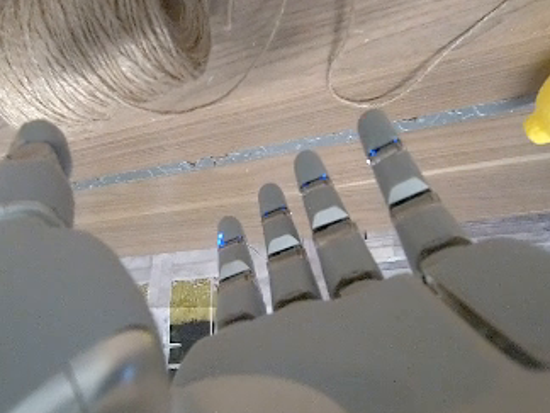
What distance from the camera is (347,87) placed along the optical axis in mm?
286

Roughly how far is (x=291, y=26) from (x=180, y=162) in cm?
17.7

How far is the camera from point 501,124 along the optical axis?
34.9 centimetres

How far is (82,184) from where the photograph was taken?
15.45 inches

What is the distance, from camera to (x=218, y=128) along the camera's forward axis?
1.046ft

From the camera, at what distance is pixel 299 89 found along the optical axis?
28.3 cm

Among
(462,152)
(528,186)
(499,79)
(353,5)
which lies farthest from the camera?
(528,186)

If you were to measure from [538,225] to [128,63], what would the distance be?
1.892 feet

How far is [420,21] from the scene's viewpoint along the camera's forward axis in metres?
0.24

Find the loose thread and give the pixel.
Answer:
(381, 101)

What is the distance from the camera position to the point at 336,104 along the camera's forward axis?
303 mm

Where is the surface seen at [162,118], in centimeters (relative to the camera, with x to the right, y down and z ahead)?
(-9.4, -6.6, 29.9)

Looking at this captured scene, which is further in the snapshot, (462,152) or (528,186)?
(528,186)

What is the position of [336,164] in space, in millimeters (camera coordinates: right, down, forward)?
(58, -38, 389)

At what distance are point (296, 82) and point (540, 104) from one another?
16.2 centimetres

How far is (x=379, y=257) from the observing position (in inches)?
22.69

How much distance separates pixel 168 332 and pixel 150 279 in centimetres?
9.4

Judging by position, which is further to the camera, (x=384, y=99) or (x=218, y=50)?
(x=384, y=99)
